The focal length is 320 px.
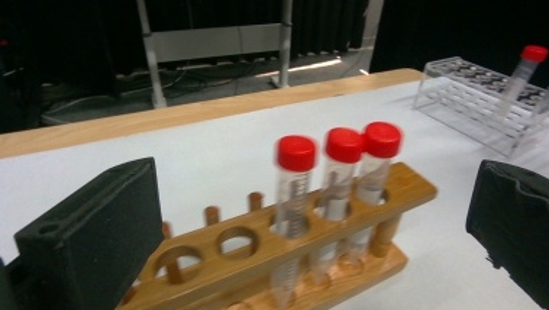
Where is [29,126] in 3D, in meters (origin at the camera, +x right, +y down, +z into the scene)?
(-1.054, -0.122, 1.379)

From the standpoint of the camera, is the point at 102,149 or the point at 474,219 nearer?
the point at 474,219

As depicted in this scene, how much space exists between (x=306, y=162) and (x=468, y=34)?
123.6 cm

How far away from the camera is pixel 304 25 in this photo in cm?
232.8

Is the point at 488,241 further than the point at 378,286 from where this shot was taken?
No

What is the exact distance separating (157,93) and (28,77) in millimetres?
596

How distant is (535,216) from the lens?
0.219ft

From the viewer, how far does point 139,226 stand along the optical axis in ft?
0.26

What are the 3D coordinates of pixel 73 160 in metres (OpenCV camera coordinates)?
(-0.221, 0.006, 0.351)

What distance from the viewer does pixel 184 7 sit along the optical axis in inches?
71.53

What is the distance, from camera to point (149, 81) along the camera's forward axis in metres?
2.02

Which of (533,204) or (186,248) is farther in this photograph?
(186,248)

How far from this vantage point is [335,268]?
232 millimetres

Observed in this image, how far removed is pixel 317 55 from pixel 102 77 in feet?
5.36

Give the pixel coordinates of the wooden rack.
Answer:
(267, 273)

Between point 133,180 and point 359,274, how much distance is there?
199 mm

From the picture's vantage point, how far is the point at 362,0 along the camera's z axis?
2.41 m

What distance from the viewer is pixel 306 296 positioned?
21.4 cm
